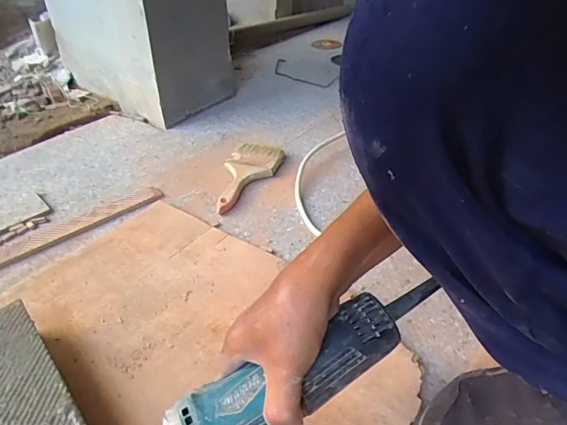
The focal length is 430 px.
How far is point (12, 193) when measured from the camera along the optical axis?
0.76 m

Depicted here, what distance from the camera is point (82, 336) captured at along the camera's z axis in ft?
1.71

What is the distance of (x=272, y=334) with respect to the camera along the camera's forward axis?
1.054 feet

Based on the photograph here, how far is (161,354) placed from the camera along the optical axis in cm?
50.0

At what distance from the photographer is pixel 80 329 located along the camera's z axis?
53.0 cm

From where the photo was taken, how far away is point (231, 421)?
0.32m

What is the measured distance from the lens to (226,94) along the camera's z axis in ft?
3.60

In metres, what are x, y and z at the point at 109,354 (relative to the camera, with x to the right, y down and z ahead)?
(-0.207, 0.168, 0.503)

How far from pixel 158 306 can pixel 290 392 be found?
0.30 metres

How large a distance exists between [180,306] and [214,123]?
0.53 m

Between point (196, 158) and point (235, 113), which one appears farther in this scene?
point (235, 113)

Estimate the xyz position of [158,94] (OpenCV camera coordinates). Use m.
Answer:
(-0.264, -0.249, 0.904)

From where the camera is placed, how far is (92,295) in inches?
22.41

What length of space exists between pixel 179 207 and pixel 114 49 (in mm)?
439

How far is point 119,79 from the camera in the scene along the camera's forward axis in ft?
3.20

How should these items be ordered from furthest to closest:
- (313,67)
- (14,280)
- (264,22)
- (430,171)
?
(264,22), (313,67), (14,280), (430,171)

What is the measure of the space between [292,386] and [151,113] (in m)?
0.79

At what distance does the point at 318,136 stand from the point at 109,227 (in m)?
0.47

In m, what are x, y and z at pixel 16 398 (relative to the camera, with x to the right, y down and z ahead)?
(-0.256, 0.179, 0.405)

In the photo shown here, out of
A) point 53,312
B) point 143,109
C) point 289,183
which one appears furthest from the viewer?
point 143,109

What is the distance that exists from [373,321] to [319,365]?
0.188 ft

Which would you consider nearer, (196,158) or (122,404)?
(122,404)

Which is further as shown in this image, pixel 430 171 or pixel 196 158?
pixel 196 158
